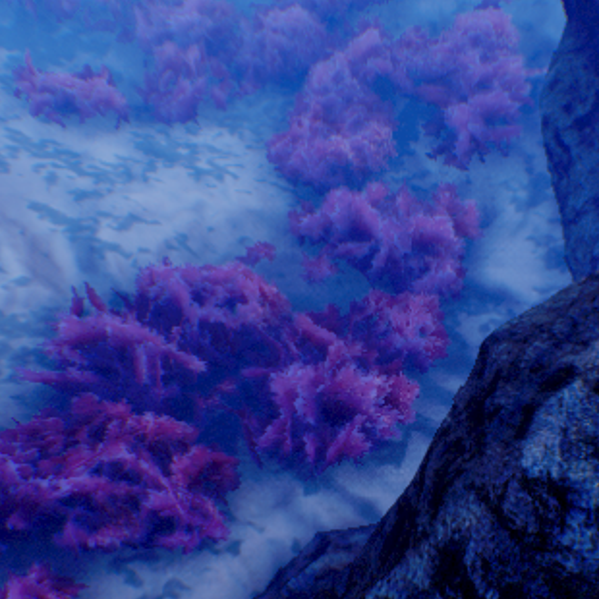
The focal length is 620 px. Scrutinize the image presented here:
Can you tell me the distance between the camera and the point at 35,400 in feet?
18.3

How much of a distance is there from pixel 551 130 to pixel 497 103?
2.10m

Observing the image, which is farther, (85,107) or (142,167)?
(85,107)

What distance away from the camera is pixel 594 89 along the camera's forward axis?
5.41m

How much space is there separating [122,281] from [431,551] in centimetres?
543

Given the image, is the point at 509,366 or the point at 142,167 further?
the point at 142,167

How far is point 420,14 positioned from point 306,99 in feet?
7.73

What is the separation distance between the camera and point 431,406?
5.81m

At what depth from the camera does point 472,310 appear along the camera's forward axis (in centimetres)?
689

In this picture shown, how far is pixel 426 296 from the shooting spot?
6399mm

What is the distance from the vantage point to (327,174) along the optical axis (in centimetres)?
815

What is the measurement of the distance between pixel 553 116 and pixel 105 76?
5879mm

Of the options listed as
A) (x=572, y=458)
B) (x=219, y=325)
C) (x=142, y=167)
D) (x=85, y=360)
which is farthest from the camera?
(x=142, y=167)

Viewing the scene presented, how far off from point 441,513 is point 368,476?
3117mm

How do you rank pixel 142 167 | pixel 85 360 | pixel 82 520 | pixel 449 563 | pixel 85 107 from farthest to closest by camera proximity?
pixel 85 107, pixel 142 167, pixel 85 360, pixel 82 520, pixel 449 563

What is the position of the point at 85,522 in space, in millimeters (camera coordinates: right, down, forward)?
(-1445, 1571, 4377)

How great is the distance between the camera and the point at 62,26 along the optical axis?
11.0 meters

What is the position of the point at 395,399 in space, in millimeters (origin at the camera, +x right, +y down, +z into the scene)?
(878, 908, 5432)

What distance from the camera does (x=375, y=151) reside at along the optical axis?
8400 millimetres

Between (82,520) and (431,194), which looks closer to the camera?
(82,520)

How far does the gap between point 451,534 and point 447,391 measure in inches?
163

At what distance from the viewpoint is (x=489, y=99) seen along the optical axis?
7.95 m

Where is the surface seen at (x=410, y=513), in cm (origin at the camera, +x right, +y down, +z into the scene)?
(48, 93, 252)
